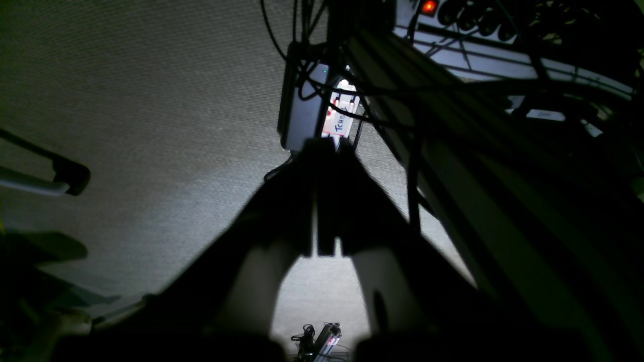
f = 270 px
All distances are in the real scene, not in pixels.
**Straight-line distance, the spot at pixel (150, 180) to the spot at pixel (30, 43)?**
346 mm.

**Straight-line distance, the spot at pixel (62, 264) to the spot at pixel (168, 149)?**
636 mm.

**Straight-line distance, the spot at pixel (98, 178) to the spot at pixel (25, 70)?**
269 mm.

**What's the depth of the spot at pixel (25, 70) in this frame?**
539 mm.

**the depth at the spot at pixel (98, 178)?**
694 mm.

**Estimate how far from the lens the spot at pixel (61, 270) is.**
899 mm.

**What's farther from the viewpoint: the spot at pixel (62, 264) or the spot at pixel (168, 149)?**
The spot at pixel (62, 264).

